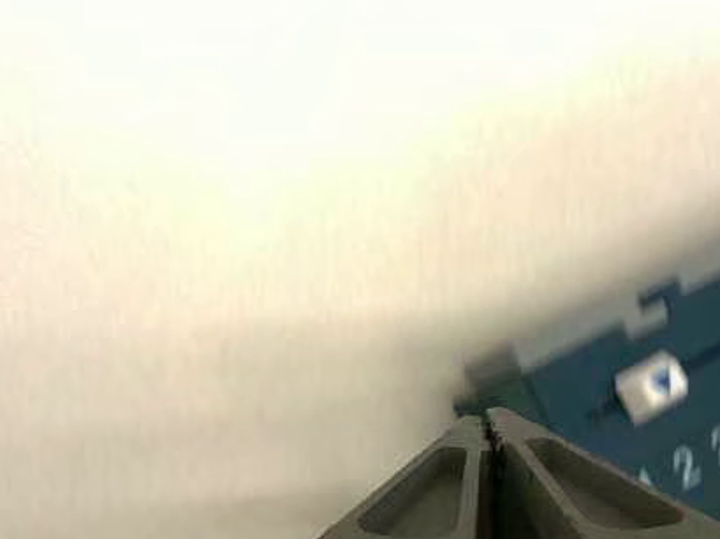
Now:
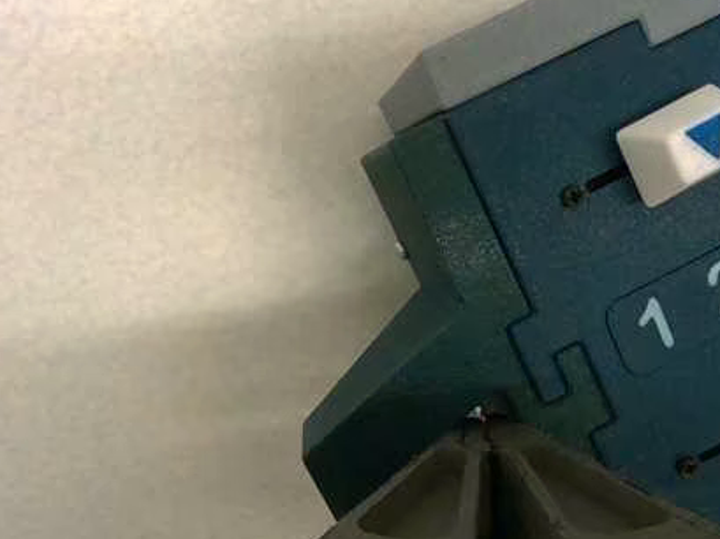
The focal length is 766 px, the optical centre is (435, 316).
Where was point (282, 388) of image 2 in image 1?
hidden
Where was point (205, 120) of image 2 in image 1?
[362, 382]
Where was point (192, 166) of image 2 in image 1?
[352, 409]
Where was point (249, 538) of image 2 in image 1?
out of view
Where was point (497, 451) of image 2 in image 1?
on the gripper
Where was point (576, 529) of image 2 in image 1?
on the gripper
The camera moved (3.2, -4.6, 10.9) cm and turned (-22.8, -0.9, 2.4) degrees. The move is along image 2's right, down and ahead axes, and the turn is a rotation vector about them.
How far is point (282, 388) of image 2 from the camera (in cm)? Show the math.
Match in image 1: hidden, so can't triangulate
Estimated depth ≈ 20.9 cm
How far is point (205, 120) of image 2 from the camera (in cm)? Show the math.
Match in image 1: (362, 382)
Lens distortion: small
With the camera's turn undone = (362, 382) rotated by (22.8, 0.9, -2.4) degrees = (368, 72)
Shift in x = 368 - 205 = 163 px
Pixels from centre = 368 - 435 = -67 px
Depth = (focal length × move right - pixels from centre × move ahead) / shift = (766 × 3.2 - (-67) × 10.9) / 163 = (2451.2 - (-730.3)) / 163 = 3181.5 / 163 = 19.5 cm
